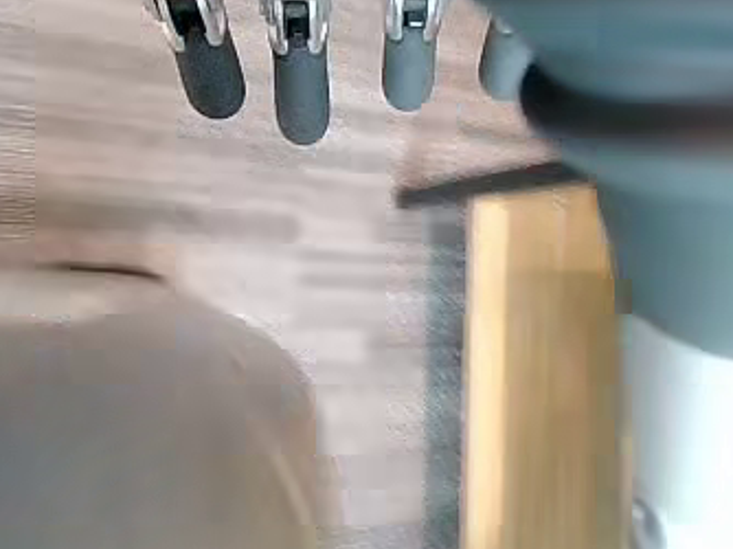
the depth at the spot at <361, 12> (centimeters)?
63.6

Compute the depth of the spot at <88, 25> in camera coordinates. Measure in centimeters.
51.1

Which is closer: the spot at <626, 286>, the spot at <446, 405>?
spot at <626, 286>

